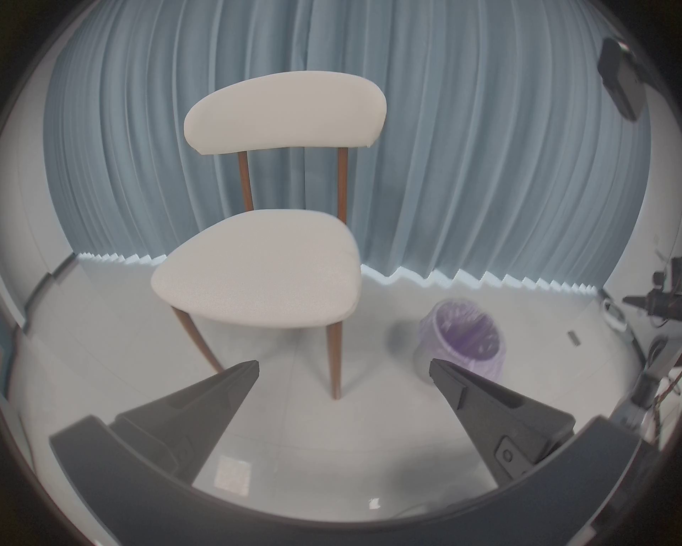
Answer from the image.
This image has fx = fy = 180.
camera depth of the spot at (423,262): 83.4 centimetres
estimated depth of the spot at (290,121): 36.1 centimetres
estimated depth of the spot at (231,245): 32.8 centimetres
the spot at (326,195) depth value: 67.4 centimetres
estimated depth of the spot at (345,311): 24.0 centimetres
